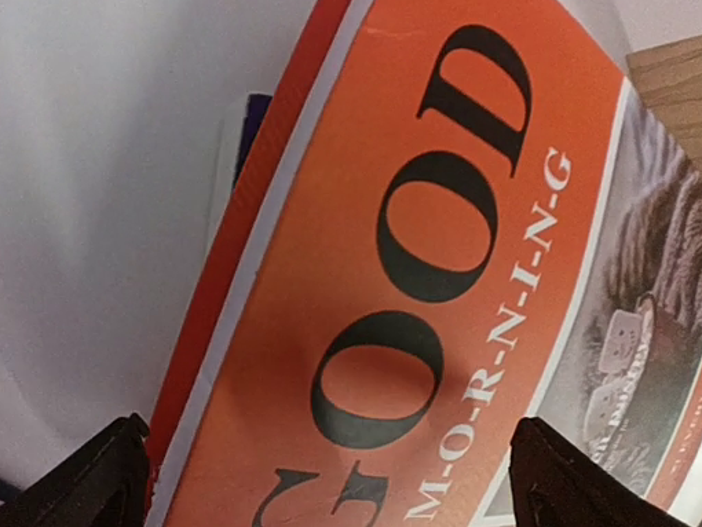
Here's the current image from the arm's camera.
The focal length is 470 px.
1. What is the distance between the camera and the orange GOOD book at [485, 246]?
(1) 0.9 centimeters
(2) 2.0 centimeters
(3) 4.4 centimeters
(4) 9.5 centimeters
4
2. If you want to line up with the orange GOOD book at [485, 246], is it a left or a right move?
(1) left
(2) right
2
